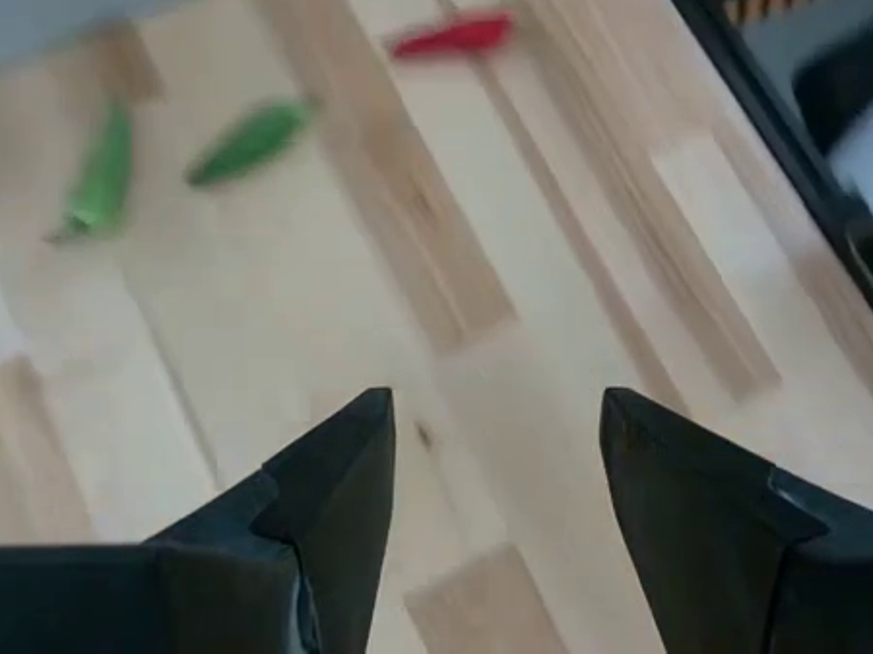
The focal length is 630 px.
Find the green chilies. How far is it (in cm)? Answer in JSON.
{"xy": [101, 171], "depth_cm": 24.3}
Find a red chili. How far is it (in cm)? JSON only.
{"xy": [452, 39], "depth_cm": 27.3}
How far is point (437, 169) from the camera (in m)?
0.267
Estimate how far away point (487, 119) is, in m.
0.274
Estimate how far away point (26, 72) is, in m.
0.261
